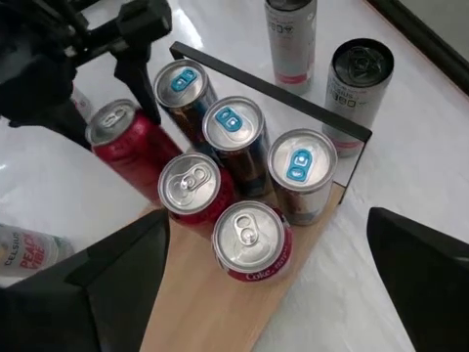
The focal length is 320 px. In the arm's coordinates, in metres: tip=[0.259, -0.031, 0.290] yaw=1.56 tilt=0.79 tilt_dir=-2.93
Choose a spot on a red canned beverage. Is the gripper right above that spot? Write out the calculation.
Red canned beverage: at (196, 191)
Where the gripper would land: (303, 289)
Offset right in the image ≈ -0.073 m
Offset up in the image ≈ 0.065 m
Image right, in the arm's axes = (cos(yaw), sin(yaw)) = (cos(1.56), sin(1.56)) = (0.011, 1.000)
Image up, in the arm's axes = (-sin(yaw), cos(yaw)) = (-1.000, 0.011)
Move = offset right × image right + offset up × image up = -0.073 × (0.011, 1.000) + 0.065 × (-1.000, 0.011) = (-0.066, -0.072) m
Target = tip + move = (0.259, -0.031) + (-0.066, -0.072) = (0.193, -0.103) m
Length of the move = √((-0.066)² + (-0.072)²) = 0.098 m
Lined up (within 0.02 m)? 0.098 ≥ 0.02, so no
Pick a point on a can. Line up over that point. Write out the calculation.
Can: at (134, 146)
Where the gripper would land: (303, 289)
Offset right in the image ≈ -0.126 m
Offset up in the image ≈ 0.105 m
Image right, in the arm's axes = (cos(yaw), sin(yaw)) = (cos(1.56), sin(1.56)) = (0.011, 1.000)
Image up, in the arm's axes = (-sin(yaw), cos(yaw)) = (-1.000, 0.011)
Move = offset right × image right + offset up × image up = -0.126 × (0.011, 1.000) + 0.105 × (-1.000, 0.011) = (-0.106, -0.125) m
Target = tip + move = (0.259, -0.031) + (-0.106, -0.125) = (0.153, -0.156) m
Length of the move = √((-0.106)² + (-0.125)²) = 0.164 m
Already lined up (within 0.02 m)? 0.164 ≥ 0.02, so no
